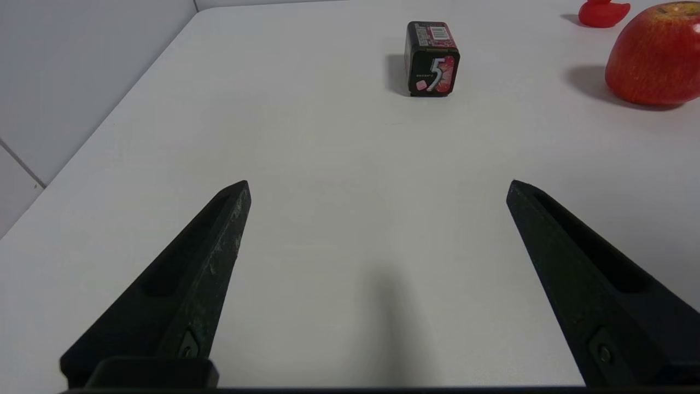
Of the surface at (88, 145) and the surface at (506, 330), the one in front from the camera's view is the surface at (506, 330).
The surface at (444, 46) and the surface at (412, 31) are 4.8cm apart.
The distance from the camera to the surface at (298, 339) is 18.2cm.
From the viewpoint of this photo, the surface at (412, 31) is 34.5cm away.
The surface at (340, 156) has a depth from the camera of 28.6cm.
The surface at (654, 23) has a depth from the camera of 28.0cm.
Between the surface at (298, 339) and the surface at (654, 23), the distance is 35.8cm.
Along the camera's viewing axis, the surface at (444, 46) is 31.5cm out.
